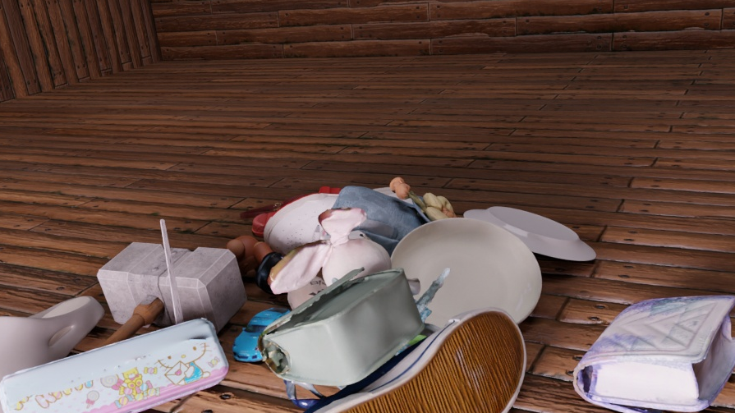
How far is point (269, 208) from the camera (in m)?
1.302
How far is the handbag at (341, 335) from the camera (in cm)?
67.8
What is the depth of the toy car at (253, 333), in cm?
89.0
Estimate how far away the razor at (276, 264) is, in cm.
97.9
